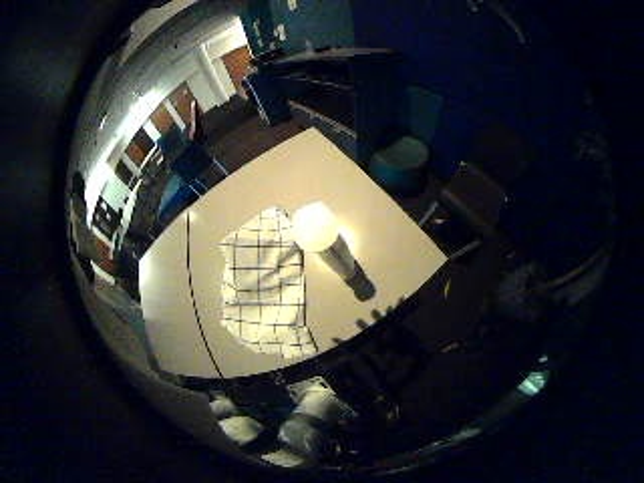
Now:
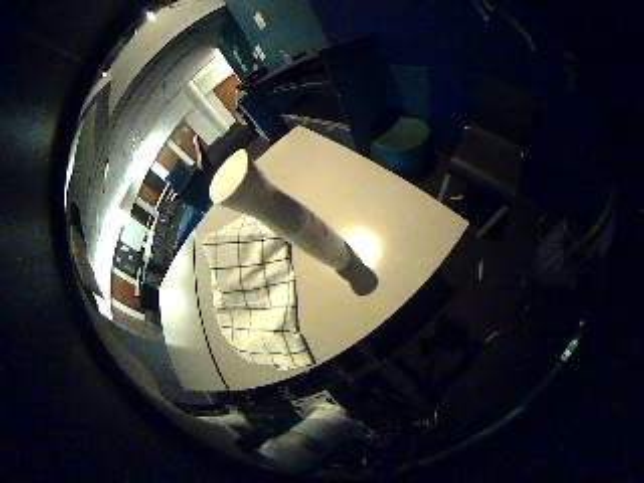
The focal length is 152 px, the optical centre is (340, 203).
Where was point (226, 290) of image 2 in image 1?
[241, 288]
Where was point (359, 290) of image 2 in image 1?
[360, 297]
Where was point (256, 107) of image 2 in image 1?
[265, 88]
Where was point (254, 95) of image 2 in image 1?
[266, 76]
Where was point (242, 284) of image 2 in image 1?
[259, 285]
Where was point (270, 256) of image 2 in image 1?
[285, 261]
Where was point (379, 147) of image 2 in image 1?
[379, 161]
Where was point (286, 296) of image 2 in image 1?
[297, 296]
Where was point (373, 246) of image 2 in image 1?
[371, 261]
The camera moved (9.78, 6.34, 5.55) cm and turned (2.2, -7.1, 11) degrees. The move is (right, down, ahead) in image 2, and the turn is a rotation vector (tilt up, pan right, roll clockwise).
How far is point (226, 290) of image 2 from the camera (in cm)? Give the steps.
In image 1: (241, 288)
Lens distortion: too large to triangulate
Depth by eye ≈ 25.1 cm
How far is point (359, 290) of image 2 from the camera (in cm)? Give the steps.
In image 1: (360, 297)
Lens distortion: too large to triangulate
Depth by eye ≈ 26.4 cm
